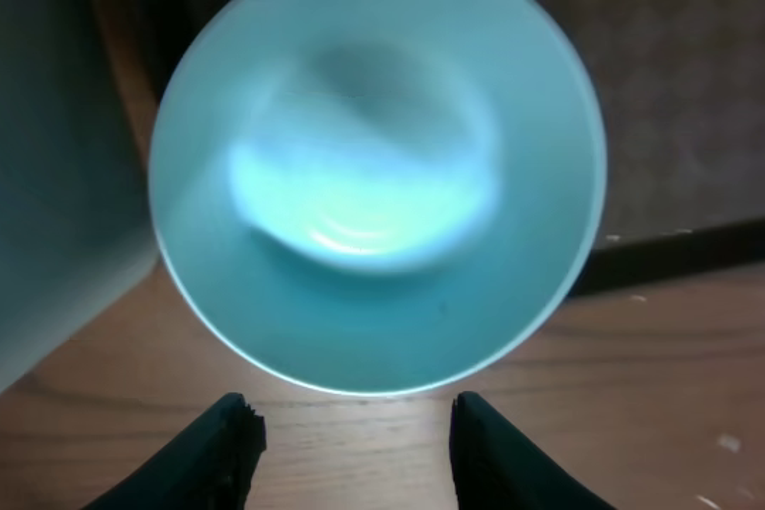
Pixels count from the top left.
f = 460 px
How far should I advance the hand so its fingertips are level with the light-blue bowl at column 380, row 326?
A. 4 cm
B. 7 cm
B
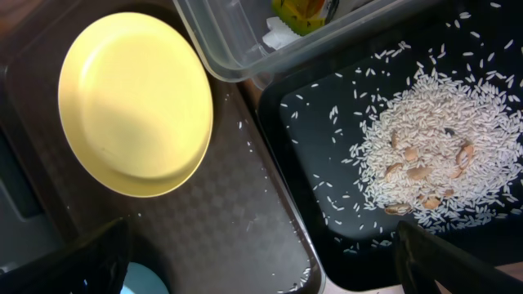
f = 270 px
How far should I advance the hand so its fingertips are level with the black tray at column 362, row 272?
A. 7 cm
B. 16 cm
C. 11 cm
C
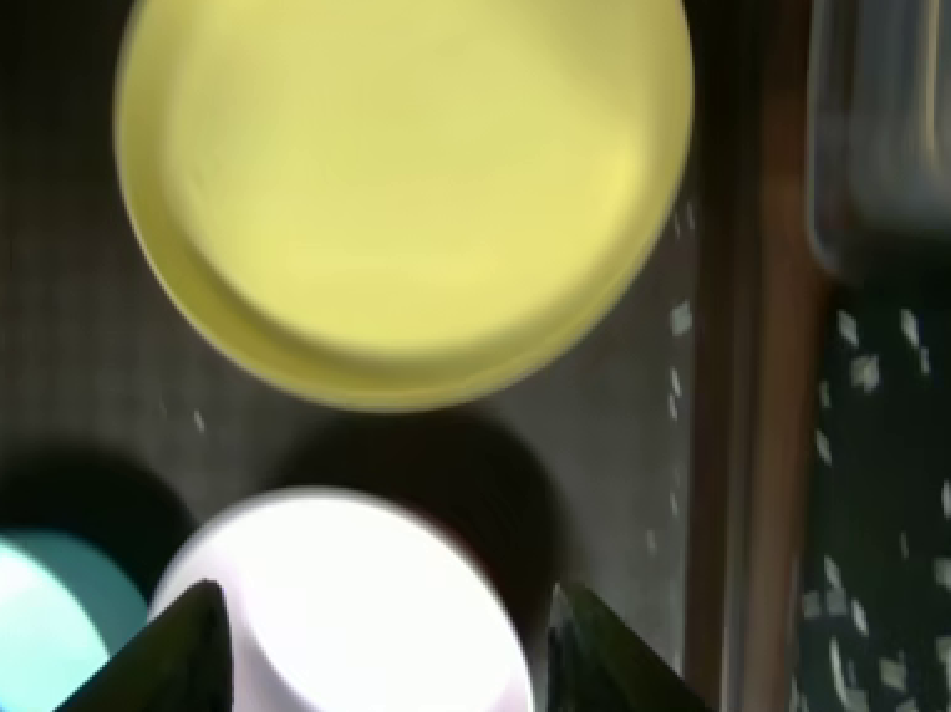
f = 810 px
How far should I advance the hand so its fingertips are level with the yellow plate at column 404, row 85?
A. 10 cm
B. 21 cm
B
